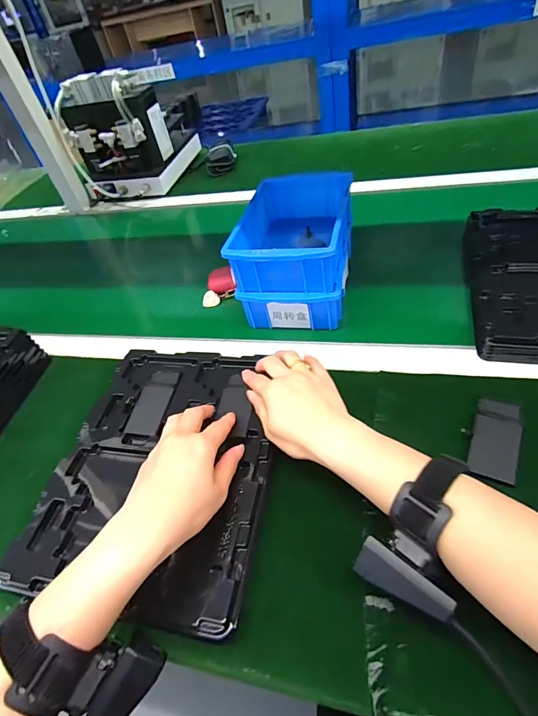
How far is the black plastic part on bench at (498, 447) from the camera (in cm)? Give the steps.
Edge pixels: (503, 402), (489, 479)
Real span ≈ 7.4 cm
Span in pixels = √((503 − 489)² + (479 − 402)²) = 78 px
Focal length ≈ 390 px
Distance = focal length × real span / span in pixels = 390 × 7.4 / 78 = 37.0 cm
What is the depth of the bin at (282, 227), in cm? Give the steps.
Edge pixels: (221, 248), (350, 248)
Real span ≈ 17.3 cm
Span in pixels = 350 − 221 = 129 px
Distance = focal length × real span / span in pixels = 390 × 17.3 / 129 = 52.3 cm
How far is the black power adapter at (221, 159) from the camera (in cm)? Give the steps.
Edge pixels: (221, 143), (221, 175)
Real span ≈ 7.9 cm
Span in pixels = 175 − 143 = 32 px
Distance = focal length × real span / span in pixels = 390 × 7.9 / 32 = 96.3 cm
